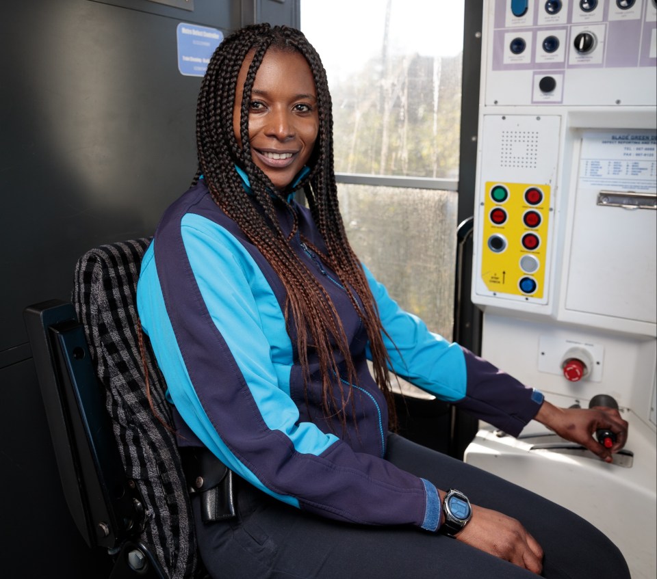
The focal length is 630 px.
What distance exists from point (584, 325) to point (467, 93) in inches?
33.6

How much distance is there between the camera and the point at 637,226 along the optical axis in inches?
64.8

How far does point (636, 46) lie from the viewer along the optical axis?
149 cm

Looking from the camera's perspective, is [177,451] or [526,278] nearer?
[177,451]

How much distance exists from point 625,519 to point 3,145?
70.0 inches

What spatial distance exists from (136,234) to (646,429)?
1514 mm

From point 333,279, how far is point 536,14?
0.85 m

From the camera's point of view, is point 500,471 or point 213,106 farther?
point 500,471

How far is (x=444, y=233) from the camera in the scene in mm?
2318

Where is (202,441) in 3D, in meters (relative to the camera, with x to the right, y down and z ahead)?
(-0.23, 0.28, 1.18)

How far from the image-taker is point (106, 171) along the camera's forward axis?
1.66 meters

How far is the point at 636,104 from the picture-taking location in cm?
150

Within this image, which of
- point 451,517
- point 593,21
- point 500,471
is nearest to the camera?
point 451,517

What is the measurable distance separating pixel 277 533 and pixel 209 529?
134 mm

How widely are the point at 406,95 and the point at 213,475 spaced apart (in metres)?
1.53

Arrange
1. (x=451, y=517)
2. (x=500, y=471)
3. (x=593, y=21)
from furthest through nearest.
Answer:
(x=500, y=471)
(x=593, y=21)
(x=451, y=517)

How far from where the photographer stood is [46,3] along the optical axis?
1446 millimetres

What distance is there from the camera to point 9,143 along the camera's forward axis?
141 centimetres

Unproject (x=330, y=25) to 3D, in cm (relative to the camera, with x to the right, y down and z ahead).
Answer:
(1, -96, 231)

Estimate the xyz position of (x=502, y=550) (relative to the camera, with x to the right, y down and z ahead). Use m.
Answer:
(0.33, 0.49, 1.19)

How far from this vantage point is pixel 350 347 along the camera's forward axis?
142cm

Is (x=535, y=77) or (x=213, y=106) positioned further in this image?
(x=535, y=77)

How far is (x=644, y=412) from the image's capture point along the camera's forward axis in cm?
175
